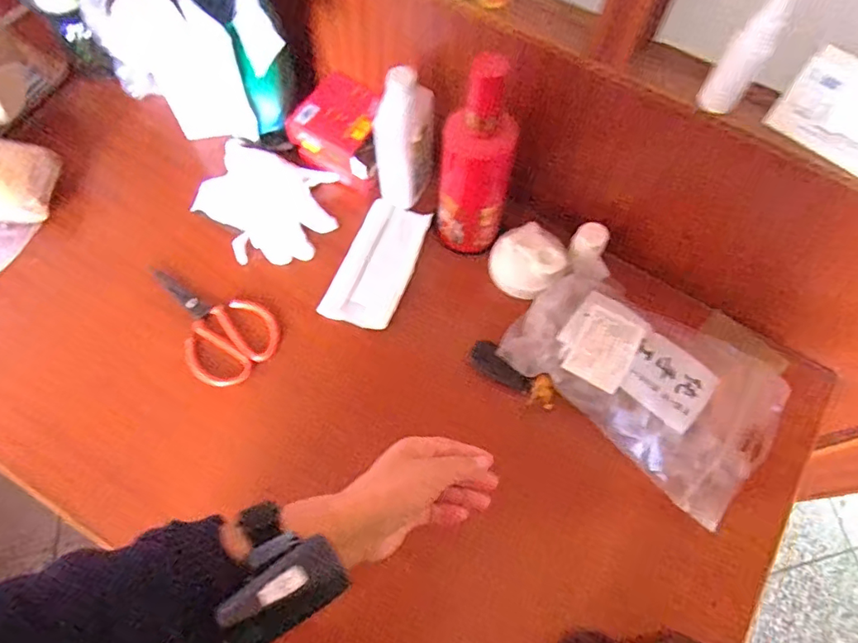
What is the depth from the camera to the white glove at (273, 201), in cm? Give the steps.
Edge pixels: (191, 210), (326, 211)
Physical size across the view ≈ 16.9 cm
Size in the image = √((326 − 191)² + (211 − 210)²) = 135 px
Focal length ≈ 520 px
Distance = focal length × physical size ÷ size in the image = 520 × 16.9 ÷ 135 = 65.1 cm
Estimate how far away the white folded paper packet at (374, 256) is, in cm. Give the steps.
Edge pixels: (405, 209), (348, 323)
Physical size across the view ≈ 15.5 cm
Size in the image = √((405 − 348)² + (323 − 209)²) = 127 px
Distance = focal length × physical size ÷ size in the image = 520 × 15.5 ÷ 127 = 63.5 cm
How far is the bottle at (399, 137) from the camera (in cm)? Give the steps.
Edge pixels: (403, 65), (403, 209)
Physical size across the view ≈ 16.7 cm
Size in the image = 209 − 65 = 144 px
Distance = focal length × physical size ÷ size in the image = 520 × 16.7 ÷ 144 = 60.3 cm
